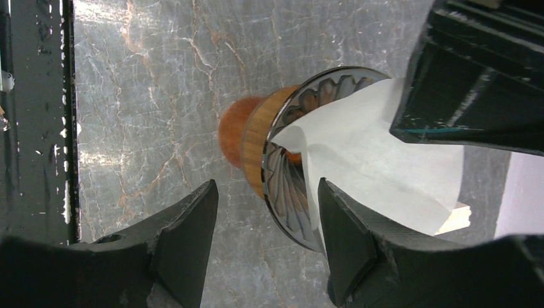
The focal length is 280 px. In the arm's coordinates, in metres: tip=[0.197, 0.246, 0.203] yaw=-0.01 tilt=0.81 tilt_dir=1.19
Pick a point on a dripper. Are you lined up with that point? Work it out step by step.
Dripper: pixel (282, 173)
Where the gripper would land if it went straight down: (267, 186)
Offset right in the image ≈ 0.009 m
Offset up in the image ≈ 0.006 m
Image right, in the arm's axes = (cos(yaw), sin(yaw)) = (cos(-0.01), sin(-0.01)) = (1.000, -0.010)
Image up, in the arm's axes = (-sin(yaw), cos(yaw)) = (0.010, 1.000)
Move = offset right × image right + offset up × image up = 0.009 × (1.000, -0.010) + 0.006 × (0.010, 1.000) = (0.009, 0.006) m
Goal = tip + move = (0.197, 0.246) + (0.009, 0.006) = (0.206, 0.252) m
Length of the move = √(0.009² + 0.006²) = 0.011 m
Lined up (within 0.02 m)? 0.011 < 0.02, so yes
